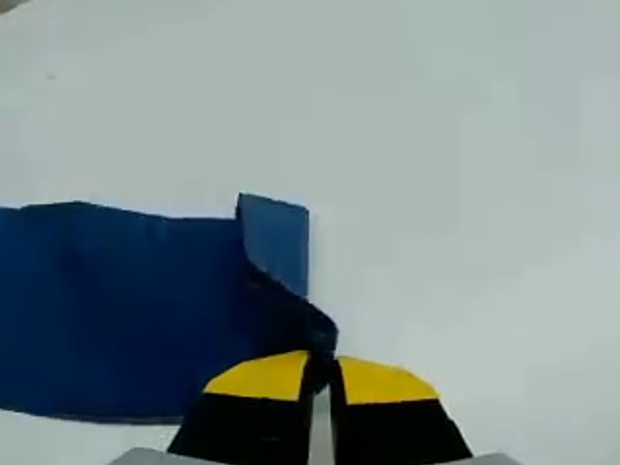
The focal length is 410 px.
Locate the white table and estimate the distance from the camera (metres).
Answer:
[589, 168], 0.188 metres

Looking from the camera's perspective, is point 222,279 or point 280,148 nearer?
point 222,279

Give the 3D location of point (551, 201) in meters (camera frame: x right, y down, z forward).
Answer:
(0.119, -0.011, 0.178)

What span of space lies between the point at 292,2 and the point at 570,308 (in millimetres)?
376

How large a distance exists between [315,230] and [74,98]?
0.26 meters

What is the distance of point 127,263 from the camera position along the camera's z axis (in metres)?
0.18

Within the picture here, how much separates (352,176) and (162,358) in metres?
0.12

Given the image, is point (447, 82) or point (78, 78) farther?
point (78, 78)

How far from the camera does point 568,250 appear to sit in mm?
160

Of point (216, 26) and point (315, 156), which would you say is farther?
point (216, 26)

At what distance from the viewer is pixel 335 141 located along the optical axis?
0.735 feet

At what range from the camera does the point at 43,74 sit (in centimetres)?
35.4

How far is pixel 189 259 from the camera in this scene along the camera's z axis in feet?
0.59

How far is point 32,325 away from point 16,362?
0.02m

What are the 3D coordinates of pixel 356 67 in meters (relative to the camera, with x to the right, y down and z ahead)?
(0.034, -0.117, 0.274)

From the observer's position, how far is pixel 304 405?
8.8 cm

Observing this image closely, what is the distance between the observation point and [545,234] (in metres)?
0.17

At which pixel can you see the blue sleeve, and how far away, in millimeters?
(74, 300), 170 millimeters

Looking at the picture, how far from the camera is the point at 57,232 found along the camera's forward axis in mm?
195
